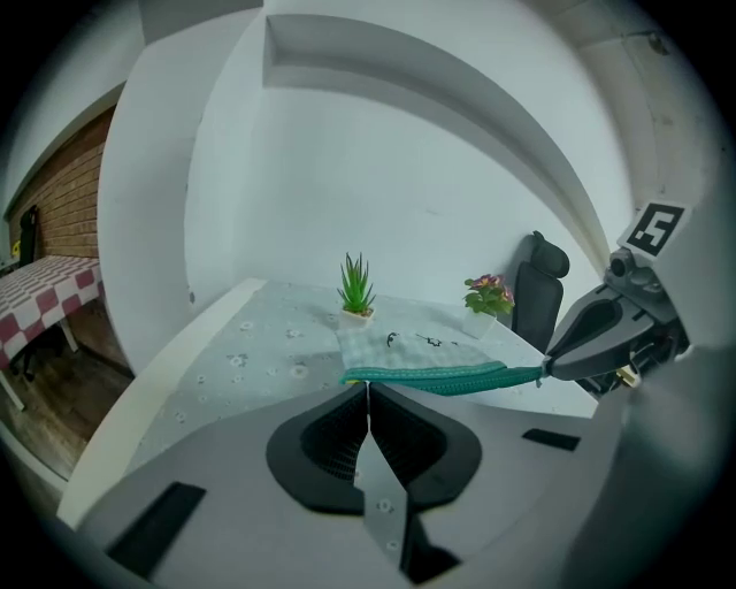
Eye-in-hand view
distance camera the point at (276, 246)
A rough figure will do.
45 cm.

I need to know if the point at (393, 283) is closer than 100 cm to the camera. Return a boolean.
True

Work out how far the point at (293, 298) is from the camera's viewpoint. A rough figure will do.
37 cm.

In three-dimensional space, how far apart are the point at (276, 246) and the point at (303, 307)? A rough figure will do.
23 cm.

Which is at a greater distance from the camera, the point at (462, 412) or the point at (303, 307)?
The point at (303, 307).

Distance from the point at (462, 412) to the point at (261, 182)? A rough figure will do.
57 cm.

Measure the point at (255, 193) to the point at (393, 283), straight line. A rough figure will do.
49 cm.

